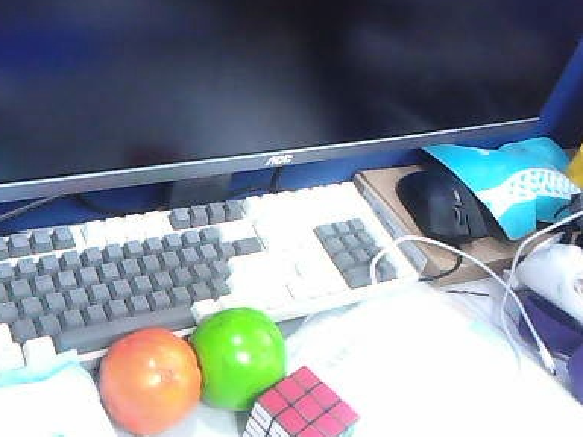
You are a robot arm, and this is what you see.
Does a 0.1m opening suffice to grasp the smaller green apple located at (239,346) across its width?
Yes.
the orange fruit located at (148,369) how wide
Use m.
I'd say 0.072m.
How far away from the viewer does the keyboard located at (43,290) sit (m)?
0.560m, roughly.
